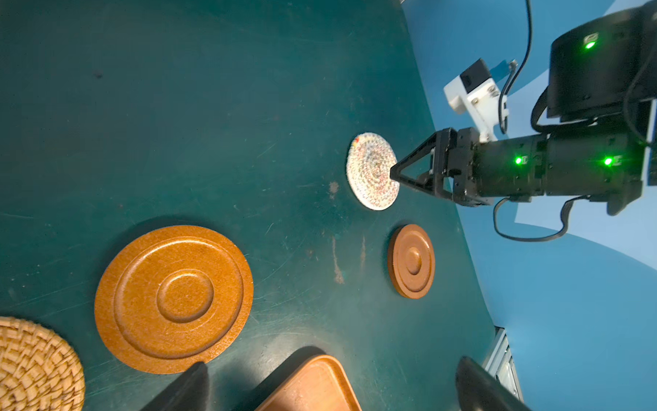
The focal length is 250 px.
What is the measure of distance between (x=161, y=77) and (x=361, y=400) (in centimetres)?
38.4

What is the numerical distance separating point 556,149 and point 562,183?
0.028m

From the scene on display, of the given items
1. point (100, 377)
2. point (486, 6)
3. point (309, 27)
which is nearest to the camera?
point (100, 377)

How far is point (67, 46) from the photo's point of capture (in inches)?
7.45

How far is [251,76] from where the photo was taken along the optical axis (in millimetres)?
270

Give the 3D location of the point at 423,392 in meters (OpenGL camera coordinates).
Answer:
(0.149, -0.274, -0.360)

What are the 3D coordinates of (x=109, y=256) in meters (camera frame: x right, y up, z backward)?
(-0.162, -0.035, -0.181)

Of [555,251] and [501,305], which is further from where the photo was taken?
[501,305]

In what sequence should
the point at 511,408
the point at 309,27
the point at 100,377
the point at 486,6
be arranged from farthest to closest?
the point at 486,6, the point at 309,27, the point at 100,377, the point at 511,408

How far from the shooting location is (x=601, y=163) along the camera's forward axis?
19.1 cm

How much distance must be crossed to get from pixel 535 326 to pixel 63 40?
77.4cm

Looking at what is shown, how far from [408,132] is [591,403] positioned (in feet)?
2.083

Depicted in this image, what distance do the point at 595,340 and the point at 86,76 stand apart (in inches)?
30.90

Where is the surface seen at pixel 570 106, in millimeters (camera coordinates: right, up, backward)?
(191, 72, -197)

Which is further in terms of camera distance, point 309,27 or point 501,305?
point 501,305

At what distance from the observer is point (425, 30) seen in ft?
1.519

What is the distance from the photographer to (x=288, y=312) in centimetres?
25.3

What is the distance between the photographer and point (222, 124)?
0.803ft

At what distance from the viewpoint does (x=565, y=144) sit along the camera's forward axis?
0.207 m

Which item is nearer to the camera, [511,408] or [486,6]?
[511,408]

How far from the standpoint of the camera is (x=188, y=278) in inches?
8.04

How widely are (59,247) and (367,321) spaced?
30.2 cm

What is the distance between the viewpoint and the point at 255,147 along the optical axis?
0.261 m
